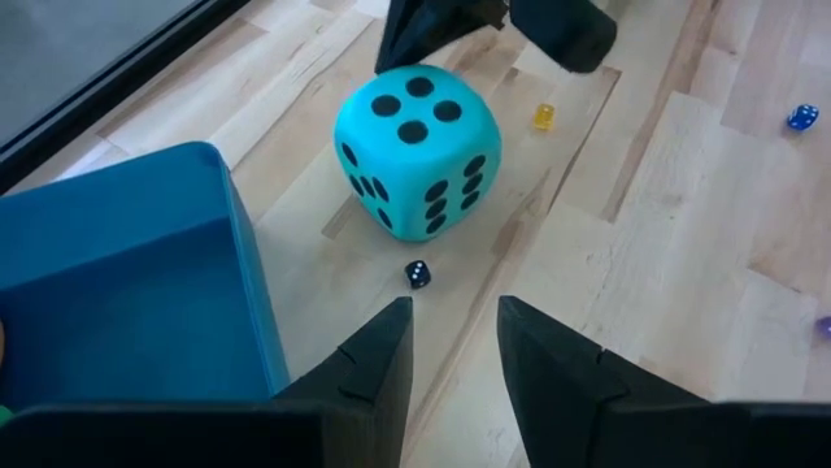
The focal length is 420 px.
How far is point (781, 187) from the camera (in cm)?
30.8
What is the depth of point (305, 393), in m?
0.06
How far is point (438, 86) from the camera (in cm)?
25.1
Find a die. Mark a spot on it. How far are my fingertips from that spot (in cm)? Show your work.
Where the fingertips would meet: pixel (458, 311), depth ≈ 11.0 cm
Die: pixel (417, 130), depth ≈ 23.5 cm
Ahead = object depth − fingertip depth = 23.5 − 11.0 = 12.5 cm
Right of the fingertips ≈ -1.1 cm
Down from the fingertips ≈ -7.9 cm
Distance = √(ahead² + right² + down²) = √(12.5² + (-1.1)² + (-7.9)²) = 14.8 cm
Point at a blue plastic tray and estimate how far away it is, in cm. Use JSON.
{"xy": [136, 316], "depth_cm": 26.8}
